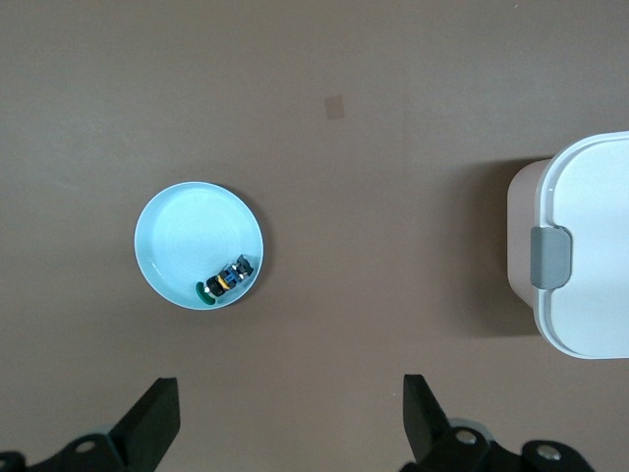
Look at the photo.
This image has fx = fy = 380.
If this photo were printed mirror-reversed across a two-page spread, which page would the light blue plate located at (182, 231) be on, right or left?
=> right
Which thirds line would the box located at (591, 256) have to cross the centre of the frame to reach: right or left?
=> left
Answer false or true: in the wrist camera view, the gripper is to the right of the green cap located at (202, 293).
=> true
